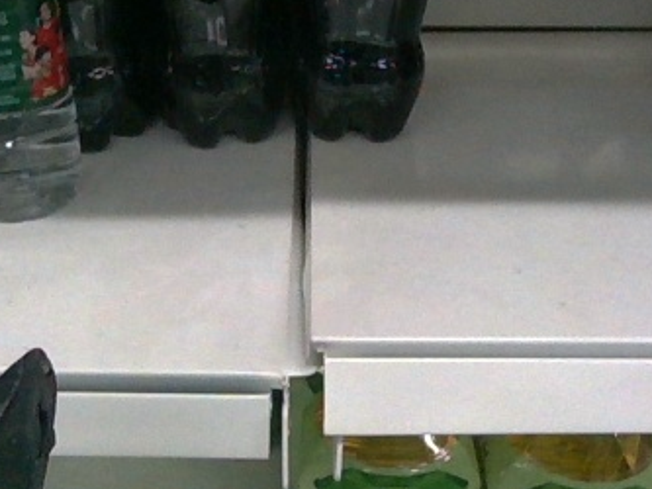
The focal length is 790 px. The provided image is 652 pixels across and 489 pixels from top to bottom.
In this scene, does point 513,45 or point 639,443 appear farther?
point 513,45

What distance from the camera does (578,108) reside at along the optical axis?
0.504m

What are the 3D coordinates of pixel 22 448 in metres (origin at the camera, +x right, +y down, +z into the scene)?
(-0.034, 0.023, 0.089)

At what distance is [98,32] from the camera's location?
41.9cm

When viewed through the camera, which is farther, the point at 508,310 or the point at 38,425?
the point at 508,310

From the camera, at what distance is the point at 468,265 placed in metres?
0.357

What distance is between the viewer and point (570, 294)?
340mm

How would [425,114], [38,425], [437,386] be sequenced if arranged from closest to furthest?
[38,425]
[437,386]
[425,114]

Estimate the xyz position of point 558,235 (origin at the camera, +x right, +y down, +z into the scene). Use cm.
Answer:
(11.1, -0.5, 38.0)

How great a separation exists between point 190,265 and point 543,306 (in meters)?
0.160

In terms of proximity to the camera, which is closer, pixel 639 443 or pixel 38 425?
pixel 38 425

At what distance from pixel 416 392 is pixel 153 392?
10.4cm

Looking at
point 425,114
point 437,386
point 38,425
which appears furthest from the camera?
point 425,114

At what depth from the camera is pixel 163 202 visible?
414 mm

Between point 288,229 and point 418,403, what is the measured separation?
0.120 metres

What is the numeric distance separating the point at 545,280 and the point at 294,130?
19.9 centimetres

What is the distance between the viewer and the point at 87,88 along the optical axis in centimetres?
43.2

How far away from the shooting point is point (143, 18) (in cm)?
43.3

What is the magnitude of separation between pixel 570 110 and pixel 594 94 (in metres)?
0.032

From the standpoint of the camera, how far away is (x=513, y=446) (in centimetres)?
41.3

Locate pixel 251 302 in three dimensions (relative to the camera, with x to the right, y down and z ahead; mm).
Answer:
(-33, 25, 349)

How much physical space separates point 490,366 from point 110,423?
151mm

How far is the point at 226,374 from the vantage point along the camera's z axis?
311mm
